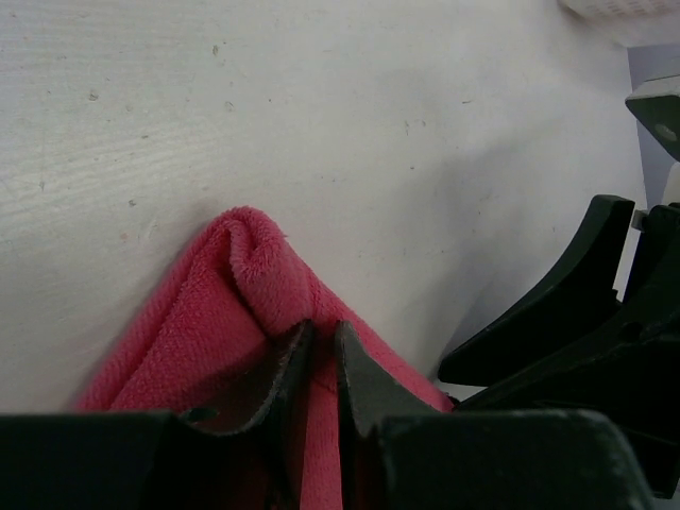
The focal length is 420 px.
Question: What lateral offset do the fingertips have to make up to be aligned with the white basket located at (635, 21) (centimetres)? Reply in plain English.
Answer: The lateral move that lines the hand up with the white basket is 27 cm to the right.

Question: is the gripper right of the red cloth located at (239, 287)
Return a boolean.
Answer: True

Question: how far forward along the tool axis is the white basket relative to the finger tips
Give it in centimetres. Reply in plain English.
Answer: Along the tool axis, the white basket sits beyond the tool tip by 32 cm.

